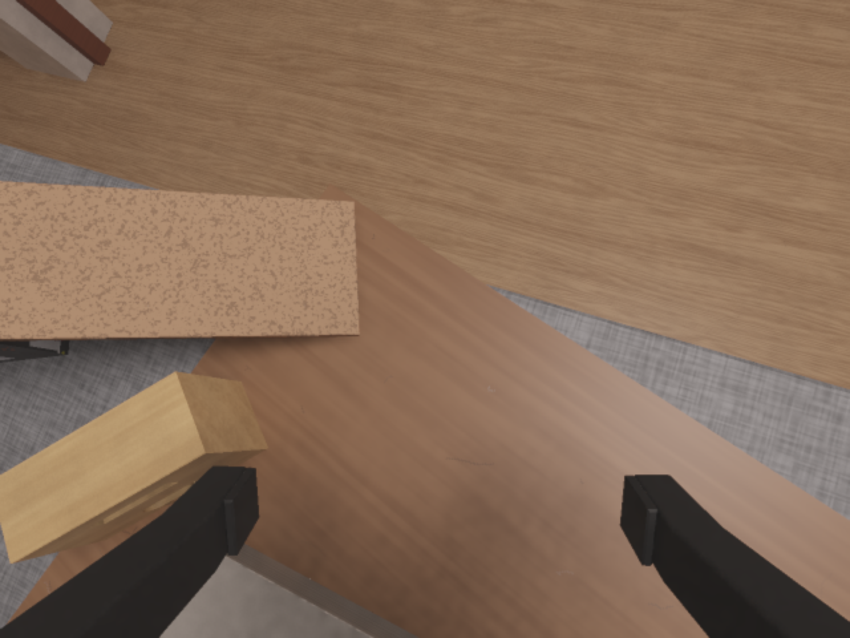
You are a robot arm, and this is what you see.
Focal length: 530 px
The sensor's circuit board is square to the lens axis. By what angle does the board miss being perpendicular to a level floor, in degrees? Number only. 73
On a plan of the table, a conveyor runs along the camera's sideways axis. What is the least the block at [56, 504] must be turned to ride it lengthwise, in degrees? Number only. 28
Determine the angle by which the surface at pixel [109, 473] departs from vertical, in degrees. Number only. 90
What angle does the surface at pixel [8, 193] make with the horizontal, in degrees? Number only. 28
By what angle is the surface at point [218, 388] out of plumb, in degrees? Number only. 0
